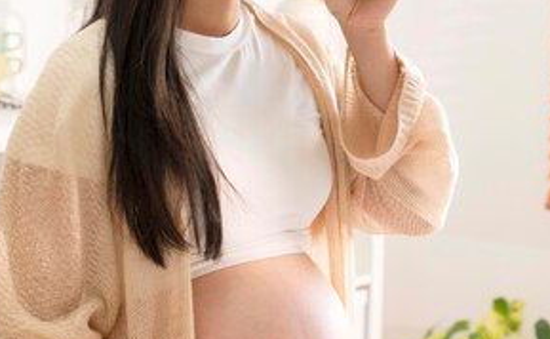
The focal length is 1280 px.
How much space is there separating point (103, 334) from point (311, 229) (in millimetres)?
339

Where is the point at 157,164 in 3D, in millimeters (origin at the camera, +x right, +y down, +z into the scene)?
(-136, -6, 1494)

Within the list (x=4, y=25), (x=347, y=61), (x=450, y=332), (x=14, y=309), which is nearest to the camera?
(x=14, y=309)

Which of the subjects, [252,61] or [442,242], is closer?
[252,61]

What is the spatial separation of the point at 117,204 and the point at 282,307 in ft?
0.81

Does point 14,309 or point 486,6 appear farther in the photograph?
point 486,6

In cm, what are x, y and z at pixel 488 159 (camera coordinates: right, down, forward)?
(52, -3, 312)

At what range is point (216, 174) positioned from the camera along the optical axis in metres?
1.56

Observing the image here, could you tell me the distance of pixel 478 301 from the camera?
10.4ft

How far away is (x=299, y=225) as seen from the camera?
1670 mm

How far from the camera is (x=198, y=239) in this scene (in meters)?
1.53

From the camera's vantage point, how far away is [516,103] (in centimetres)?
305

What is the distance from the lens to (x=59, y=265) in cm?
149

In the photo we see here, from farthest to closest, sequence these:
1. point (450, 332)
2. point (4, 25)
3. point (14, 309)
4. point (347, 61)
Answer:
point (450, 332) → point (4, 25) → point (347, 61) → point (14, 309)

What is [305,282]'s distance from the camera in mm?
1627

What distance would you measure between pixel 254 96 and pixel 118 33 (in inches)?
8.0

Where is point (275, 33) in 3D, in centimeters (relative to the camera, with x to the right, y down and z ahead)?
(0, -18, 171)

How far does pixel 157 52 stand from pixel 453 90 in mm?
1751

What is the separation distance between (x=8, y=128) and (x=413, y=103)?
634mm

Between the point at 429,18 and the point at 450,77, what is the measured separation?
0.16 metres

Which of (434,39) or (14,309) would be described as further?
(434,39)

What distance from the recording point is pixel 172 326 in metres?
1.53

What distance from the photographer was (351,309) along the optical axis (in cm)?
181
